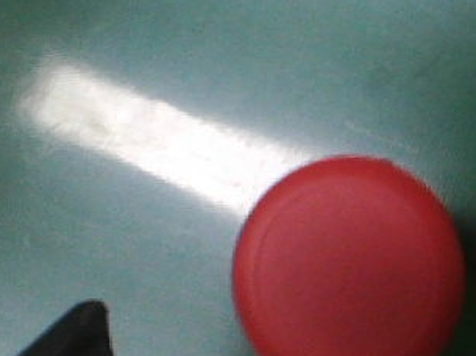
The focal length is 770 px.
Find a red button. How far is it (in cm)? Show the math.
Location: (350, 277)
Opposite edges: (233, 278), (462, 278)
Size in the image = 462 - 233 = 229 px
Physical size ≈ 4.3 cm
Depth = focal length * physical size / size in the image = 770 * 4.3 / 229 = 14.5 cm
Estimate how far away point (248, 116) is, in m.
0.207
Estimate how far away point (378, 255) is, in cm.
14.1
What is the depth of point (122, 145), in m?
0.210
